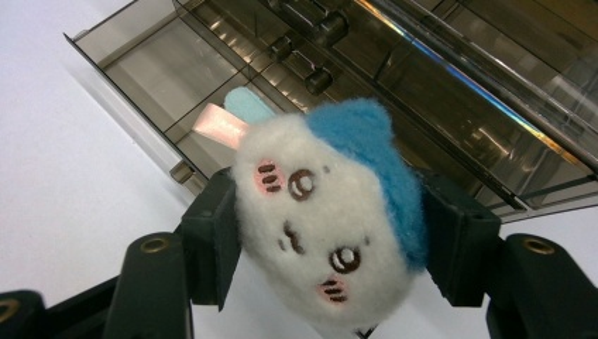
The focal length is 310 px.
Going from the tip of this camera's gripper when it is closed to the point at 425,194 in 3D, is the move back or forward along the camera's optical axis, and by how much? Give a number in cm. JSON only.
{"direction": "back", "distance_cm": 3.6}

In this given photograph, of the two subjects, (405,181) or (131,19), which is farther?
(131,19)

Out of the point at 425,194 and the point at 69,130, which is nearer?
the point at 425,194

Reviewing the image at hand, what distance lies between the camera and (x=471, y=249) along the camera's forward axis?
0.06 metres

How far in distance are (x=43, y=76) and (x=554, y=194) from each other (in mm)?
273

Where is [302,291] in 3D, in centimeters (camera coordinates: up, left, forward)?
(-2.7, -0.1, 6.7)

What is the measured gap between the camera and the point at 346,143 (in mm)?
69

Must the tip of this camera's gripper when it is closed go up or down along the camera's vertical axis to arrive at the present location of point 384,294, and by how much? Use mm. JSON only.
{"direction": "down", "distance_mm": 21}

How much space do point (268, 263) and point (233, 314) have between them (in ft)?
0.36

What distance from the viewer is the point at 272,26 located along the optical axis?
14.9cm

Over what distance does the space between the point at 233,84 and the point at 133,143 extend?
0.07 m

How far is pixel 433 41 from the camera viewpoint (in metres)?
0.09

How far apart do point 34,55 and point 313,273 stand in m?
0.24

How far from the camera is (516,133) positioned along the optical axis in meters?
0.10

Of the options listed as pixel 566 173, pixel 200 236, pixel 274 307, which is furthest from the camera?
pixel 274 307

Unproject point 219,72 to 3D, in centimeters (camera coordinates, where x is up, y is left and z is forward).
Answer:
(6.4, 5.2, 20.2)

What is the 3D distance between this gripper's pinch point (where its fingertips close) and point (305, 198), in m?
0.05

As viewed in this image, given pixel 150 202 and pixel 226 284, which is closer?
pixel 226 284

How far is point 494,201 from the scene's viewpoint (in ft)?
0.41

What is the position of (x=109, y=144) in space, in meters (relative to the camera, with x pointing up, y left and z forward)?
(0.015, 0.114, 0.183)

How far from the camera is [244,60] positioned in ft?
0.68

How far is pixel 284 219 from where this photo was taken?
0.07 metres

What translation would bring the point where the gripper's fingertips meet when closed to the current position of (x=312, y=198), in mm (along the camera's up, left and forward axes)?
(0, 6, -48)

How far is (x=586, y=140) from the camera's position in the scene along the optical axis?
8.7cm

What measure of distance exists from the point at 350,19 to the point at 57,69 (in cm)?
19.4

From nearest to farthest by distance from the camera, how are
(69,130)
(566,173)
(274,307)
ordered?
(566,173) < (274,307) < (69,130)

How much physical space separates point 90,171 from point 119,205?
0.091ft
